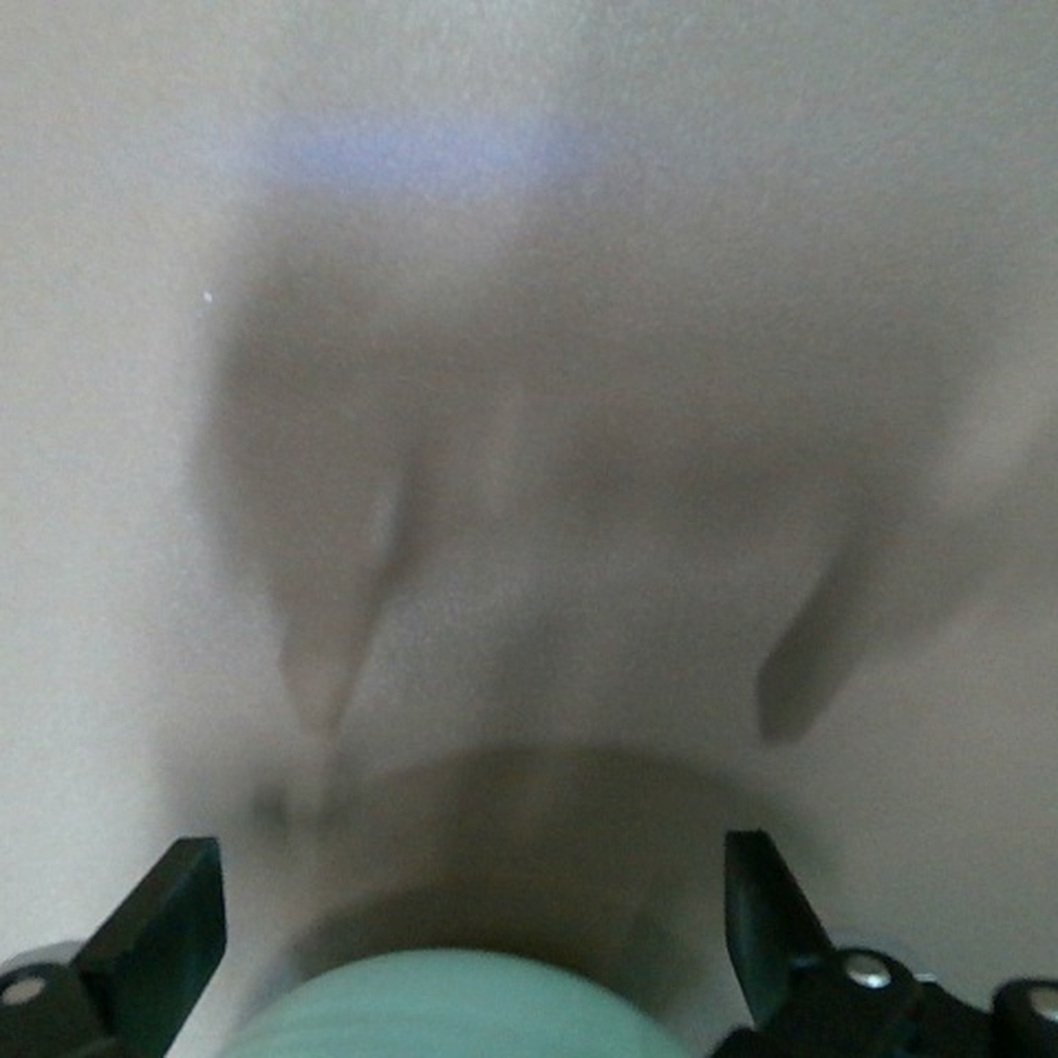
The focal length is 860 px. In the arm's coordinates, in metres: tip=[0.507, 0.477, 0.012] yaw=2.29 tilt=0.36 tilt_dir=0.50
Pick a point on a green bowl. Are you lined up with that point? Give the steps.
Green bowl: at (455, 1017)
Going straight down, the gripper lands at: (483, 810)
Offset right in the image ≈ -0.002 m
Offset up in the image ≈ -0.021 m
Image right, in the arm's axes = (cos(yaw), sin(yaw)) = (cos(2.29), sin(2.29)) = (-0.659, 0.752)
Image up, in the arm's axes = (-sin(yaw), cos(yaw)) = (-0.752, -0.659)
Move = offset right × image right + offset up × image up = -0.002 × (-0.659, 0.752) + (-0.021) × (-0.752, -0.659) = (0.017, 0.012) m
Goal = tip + move = (0.507, 0.477) + (0.017, 0.012) = (0.524, 0.489) m
Length of the move = √(0.017² + 0.012²) = 0.021 m
Lined up (within 0.02 m)? 0.021 ≥ 0.02, so no
